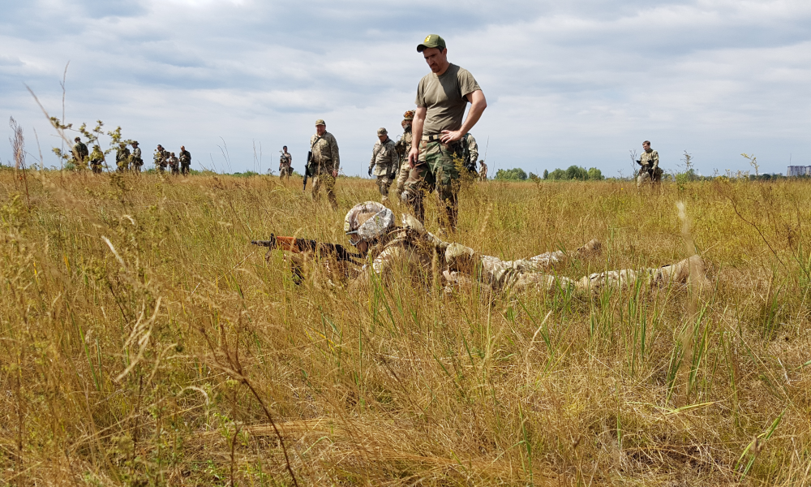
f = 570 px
In camera coordinates, the prone soldier in grass @ (458, 260) has a depth of 2.84 meters.
The distance between the lens and the soldier's boot @ (683, 272) is 3.03 meters.
In camera coordinates, pixel (701, 407) has a depth of 2.07 meters.
Of the camouflage trousers @ (516, 268) and pixel (612, 396), the one farther from the camera is the camouflage trousers @ (516, 268).
Measured from the camera, the camouflage helmet is 3.22 meters away.
